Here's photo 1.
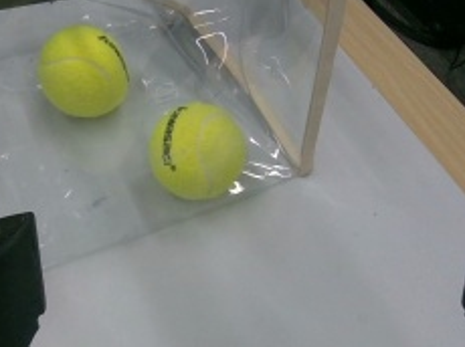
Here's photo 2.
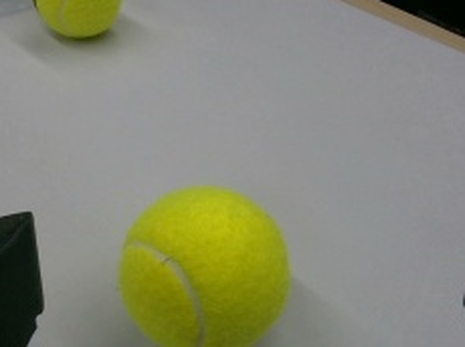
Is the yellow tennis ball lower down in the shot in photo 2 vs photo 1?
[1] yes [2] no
1

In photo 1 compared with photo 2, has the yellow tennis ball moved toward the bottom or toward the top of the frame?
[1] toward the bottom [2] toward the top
2

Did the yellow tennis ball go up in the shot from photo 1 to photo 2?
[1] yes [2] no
2

